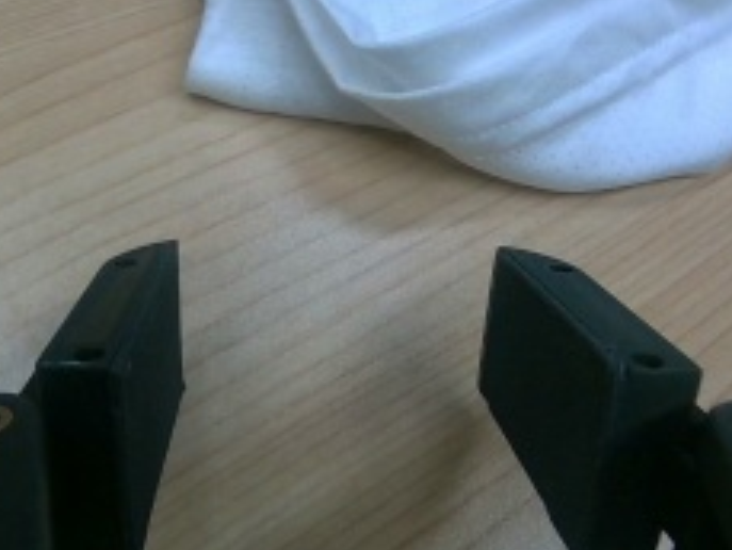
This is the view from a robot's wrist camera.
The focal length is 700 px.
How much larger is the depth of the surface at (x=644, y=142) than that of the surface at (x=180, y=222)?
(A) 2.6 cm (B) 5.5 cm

A

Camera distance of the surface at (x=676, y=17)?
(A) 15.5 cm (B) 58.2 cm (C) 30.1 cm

A

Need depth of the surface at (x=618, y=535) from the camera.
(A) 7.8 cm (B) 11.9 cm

A

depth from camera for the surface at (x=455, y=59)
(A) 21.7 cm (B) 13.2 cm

B

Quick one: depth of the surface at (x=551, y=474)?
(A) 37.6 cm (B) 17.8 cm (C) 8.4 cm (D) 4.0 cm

C

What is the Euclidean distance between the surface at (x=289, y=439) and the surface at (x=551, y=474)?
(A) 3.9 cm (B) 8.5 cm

A

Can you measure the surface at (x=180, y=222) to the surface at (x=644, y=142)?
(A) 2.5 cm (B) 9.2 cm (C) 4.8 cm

B

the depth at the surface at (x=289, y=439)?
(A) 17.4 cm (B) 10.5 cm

B

